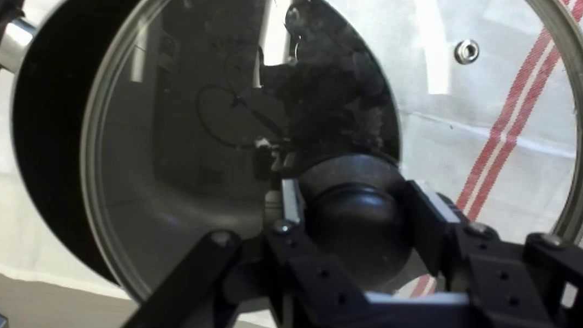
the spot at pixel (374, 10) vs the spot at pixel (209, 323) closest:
the spot at pixel (209, 323)
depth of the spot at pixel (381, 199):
6 inches
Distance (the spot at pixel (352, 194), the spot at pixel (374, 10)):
8 inches
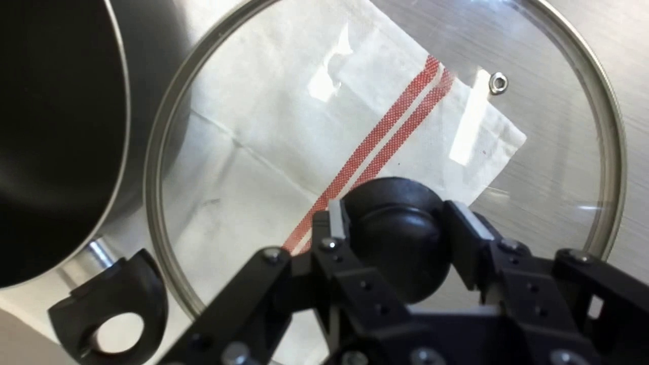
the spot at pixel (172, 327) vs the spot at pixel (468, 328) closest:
the spot at pixel (468, 328)
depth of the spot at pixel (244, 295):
4 inches
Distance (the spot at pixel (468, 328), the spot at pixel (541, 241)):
9 inches
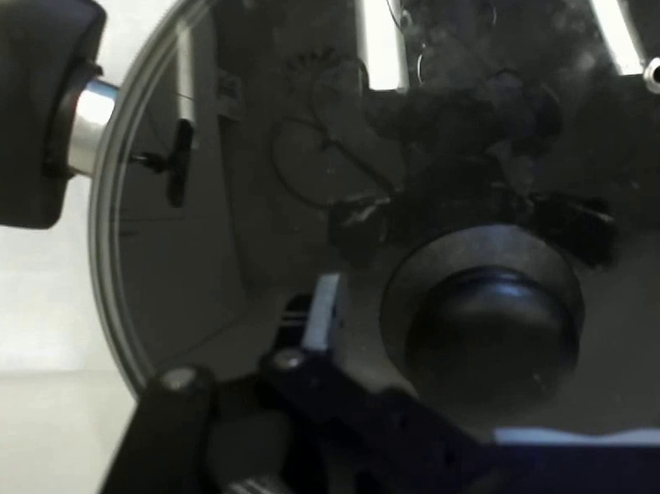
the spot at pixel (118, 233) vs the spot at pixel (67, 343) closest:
the spot at pixel (118, 233)
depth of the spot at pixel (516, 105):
6 inches
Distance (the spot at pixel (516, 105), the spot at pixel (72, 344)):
11 inches
